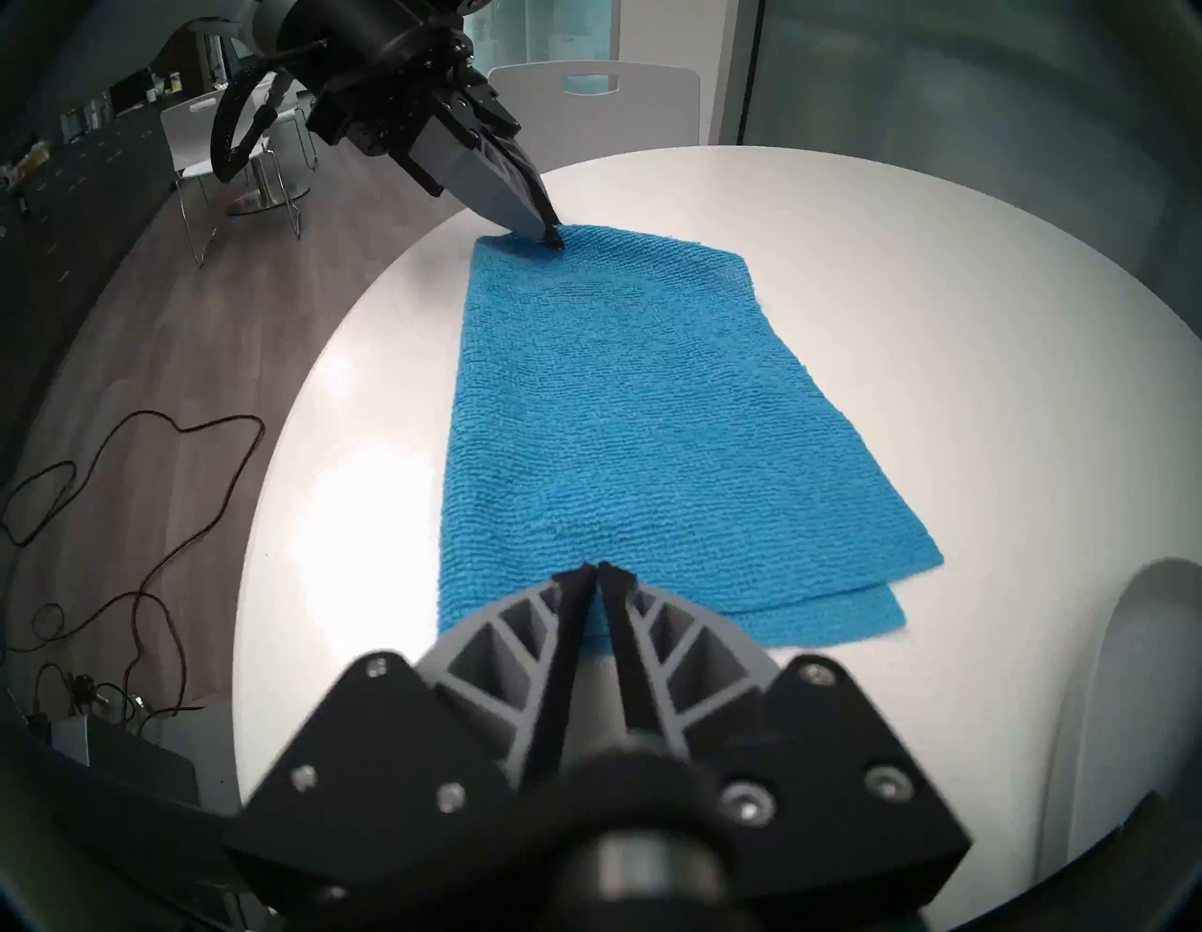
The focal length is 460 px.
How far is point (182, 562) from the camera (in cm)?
92.3
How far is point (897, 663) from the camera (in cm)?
11.0
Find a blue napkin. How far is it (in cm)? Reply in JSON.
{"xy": [636, 422], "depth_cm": 16.4}
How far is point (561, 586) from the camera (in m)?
0.103
